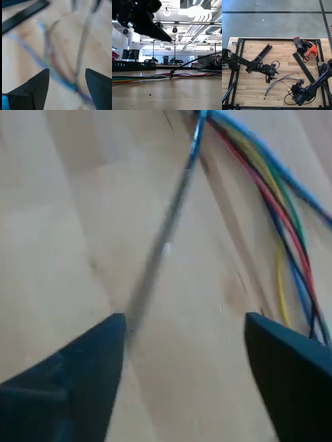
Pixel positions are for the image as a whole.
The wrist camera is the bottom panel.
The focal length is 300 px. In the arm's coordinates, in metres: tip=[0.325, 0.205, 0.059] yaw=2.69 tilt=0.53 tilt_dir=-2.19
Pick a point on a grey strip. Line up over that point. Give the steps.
Grey strip: at (159, 248)
Spot straight below the gripper: (166, 328)
Offset right in the image ≈ -0.004 m
Offset up in the image ≈ 0.049 m
Image right, in the arm's axes = (cos(yaw), sin(yaw)) = (cos(2.69), sin(2.69)) = (-0.900, 0.436)
Image up, in the arm's axes = (-sin(yaw), cos(yaw)) = (-0.436, -0.900)
Move = offset right × image right + offset up × image up = -0.004 × (-0.900, 0.436) + 0.049 × (-0.436, -0.900) = (-0.018, -0.046) m
Goal = tip + move = (0.325, 0.205) + (-0.018, -0.046) = (0.307, 0.159) m
Distance to move = √((-0.018)² + (-0.046)²) = 0.049 m
Lined up before the move (within 0.02 m)? 0.049 ≥ 0.02, so no
